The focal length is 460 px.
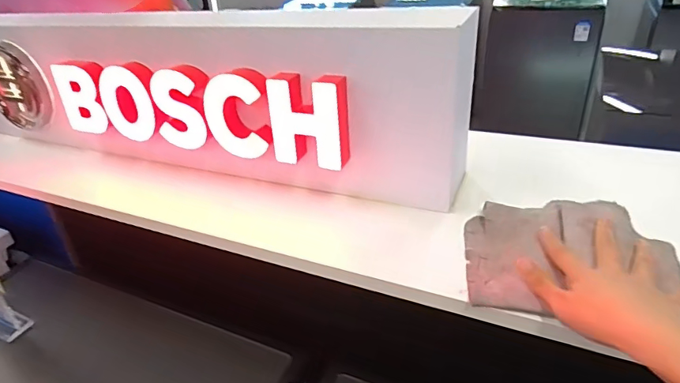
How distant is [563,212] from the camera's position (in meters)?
0.48

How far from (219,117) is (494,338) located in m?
0.41

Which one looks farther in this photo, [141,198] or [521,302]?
[141,198]

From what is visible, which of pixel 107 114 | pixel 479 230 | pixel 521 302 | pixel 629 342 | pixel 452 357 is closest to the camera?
pixel 629 342

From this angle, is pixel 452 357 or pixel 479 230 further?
pixel 452 357

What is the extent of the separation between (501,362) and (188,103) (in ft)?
1.55

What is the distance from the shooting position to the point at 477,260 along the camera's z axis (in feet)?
1.49

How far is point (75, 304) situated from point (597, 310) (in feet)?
2.43

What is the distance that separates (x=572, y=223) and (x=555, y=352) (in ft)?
0.50

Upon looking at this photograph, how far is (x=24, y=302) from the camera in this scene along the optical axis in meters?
0.69

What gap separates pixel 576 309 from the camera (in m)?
0.36

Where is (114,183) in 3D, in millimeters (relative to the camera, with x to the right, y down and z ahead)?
(-360, -13, 714)

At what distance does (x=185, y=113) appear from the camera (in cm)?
57.5

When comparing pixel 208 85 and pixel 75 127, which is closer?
pixel 208 85

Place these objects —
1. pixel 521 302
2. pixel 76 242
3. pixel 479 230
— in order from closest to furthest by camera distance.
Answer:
pixel 521 302
pixel 479 230
pixel 76 242

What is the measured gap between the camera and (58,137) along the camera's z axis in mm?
746

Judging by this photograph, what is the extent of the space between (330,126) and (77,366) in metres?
0.60

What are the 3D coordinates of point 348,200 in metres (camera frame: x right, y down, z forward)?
(0.009, 0.010, 0.570)

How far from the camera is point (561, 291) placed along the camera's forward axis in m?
0.38

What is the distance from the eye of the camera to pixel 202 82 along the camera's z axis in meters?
0.55

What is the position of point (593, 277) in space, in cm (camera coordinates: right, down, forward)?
(20.3, 6.9, 39.5)

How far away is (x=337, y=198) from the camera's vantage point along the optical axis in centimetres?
57.1

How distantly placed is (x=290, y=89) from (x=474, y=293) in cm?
27.4
